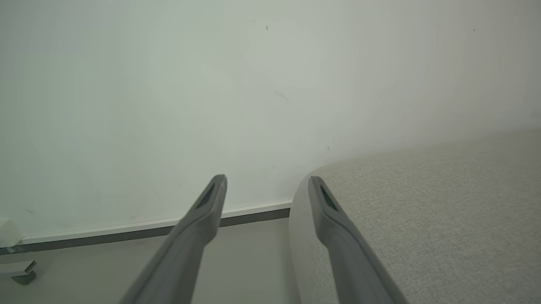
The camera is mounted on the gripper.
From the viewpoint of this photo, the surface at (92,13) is four hundred thirty-two millimetres away.
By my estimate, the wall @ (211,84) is five hundred twenty-five millimetres from the camera.
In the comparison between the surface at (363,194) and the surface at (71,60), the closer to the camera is the surface at (363,194).
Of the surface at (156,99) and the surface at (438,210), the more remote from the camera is the surface at (156,99).
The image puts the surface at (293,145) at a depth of six hundred twenty-eight millimetres.
